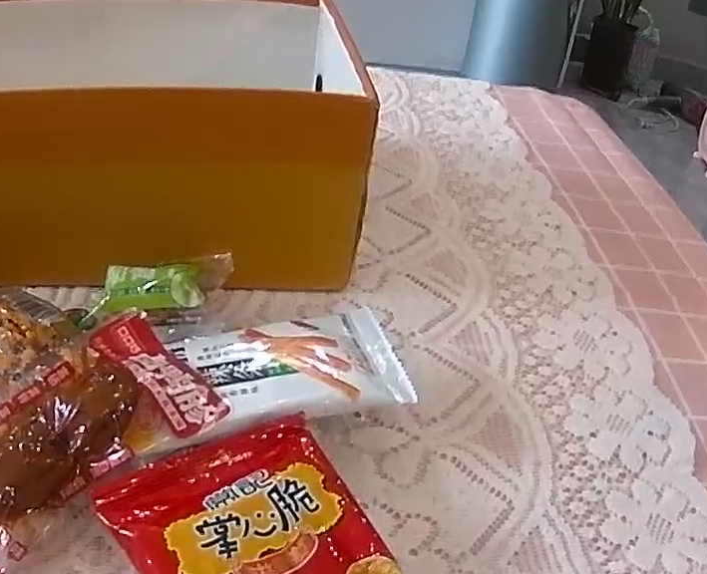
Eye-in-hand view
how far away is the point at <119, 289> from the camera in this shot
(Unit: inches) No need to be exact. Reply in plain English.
The point at <119, 289> appears at a camera distance of 15 inches.
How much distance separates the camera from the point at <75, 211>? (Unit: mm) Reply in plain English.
The range from the camera to the point at <75, 211> is 363 millimeters.
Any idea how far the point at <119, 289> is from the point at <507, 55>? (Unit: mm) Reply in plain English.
The point at <507, 55> lies at a distance from the point at <119, 289> of about 1490 millimeters.
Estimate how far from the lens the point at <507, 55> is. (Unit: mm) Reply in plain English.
The z-distance from the camera to the point at <507, 55> is 1674 millimeters.
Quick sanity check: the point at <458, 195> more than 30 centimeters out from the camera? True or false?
true
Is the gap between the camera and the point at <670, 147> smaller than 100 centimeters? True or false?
false
